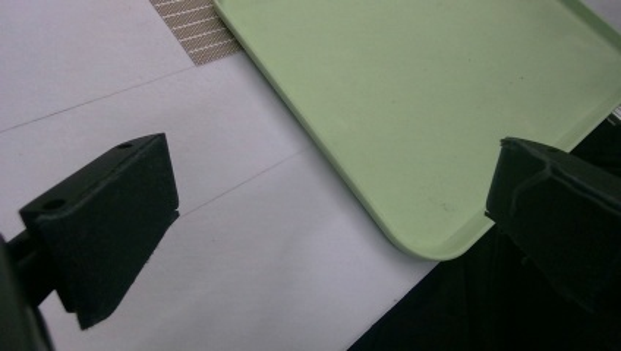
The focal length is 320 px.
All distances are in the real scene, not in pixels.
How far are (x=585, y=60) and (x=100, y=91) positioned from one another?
0.44 meters

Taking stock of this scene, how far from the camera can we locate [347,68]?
9.71 inches

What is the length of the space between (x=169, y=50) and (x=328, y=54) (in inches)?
4.58

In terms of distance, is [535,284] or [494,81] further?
[494,81]

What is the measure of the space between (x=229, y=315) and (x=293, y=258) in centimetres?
4.4

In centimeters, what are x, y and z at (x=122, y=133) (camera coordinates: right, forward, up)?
(-11.1, 18.6, 2.5)

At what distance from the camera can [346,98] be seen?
23.2 cm

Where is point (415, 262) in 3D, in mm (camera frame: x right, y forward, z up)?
(63, 192, -53)

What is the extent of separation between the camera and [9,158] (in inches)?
6.52

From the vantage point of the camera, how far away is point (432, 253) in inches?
7.42

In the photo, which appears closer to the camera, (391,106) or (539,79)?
(391,106)

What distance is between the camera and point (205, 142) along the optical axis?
0.20 metres

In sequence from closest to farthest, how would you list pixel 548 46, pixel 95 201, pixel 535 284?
1. pixel 95 201
2. pixel 535 284
3. pixel 548 46

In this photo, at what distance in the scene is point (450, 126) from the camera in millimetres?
244

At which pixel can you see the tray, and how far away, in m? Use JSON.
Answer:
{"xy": [438, 94], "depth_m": 0.257}

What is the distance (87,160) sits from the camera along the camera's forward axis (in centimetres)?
17.5

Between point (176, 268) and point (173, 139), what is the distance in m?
0.08

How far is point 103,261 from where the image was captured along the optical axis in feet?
0.21
